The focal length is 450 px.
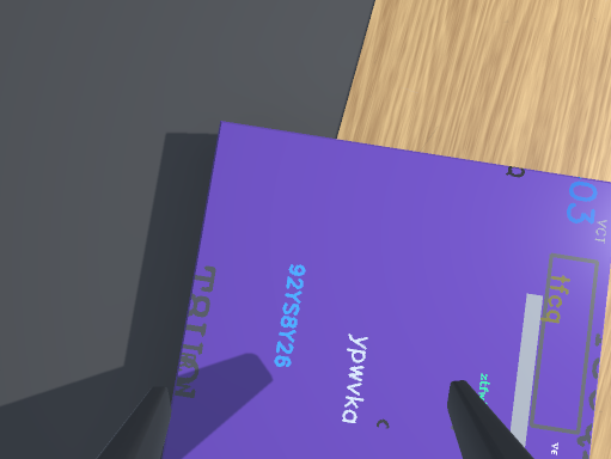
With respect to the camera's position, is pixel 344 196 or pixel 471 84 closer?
pixel 344 196

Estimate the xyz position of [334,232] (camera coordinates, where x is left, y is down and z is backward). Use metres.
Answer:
(-0.011, 0.001, -0.167)

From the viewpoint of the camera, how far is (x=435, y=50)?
19.1cm

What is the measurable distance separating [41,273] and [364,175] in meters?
0.14

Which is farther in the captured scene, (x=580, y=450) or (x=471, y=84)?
(x=471, y=84)

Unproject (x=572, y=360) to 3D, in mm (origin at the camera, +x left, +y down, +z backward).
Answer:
(-98, 48, -166)

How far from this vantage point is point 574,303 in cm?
16.7

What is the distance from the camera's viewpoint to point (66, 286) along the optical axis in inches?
7.39

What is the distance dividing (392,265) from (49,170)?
14.6 centimetres

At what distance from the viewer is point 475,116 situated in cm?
19.0

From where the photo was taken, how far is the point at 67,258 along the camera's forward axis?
18.8cm

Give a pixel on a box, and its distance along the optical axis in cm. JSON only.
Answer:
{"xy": [382, 320], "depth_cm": 16.6}

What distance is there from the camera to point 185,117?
0.19 metres

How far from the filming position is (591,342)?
0.17 m

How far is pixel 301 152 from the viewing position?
16.8 cm

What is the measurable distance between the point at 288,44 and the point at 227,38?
0.03m

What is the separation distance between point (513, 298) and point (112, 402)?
0.533 ft
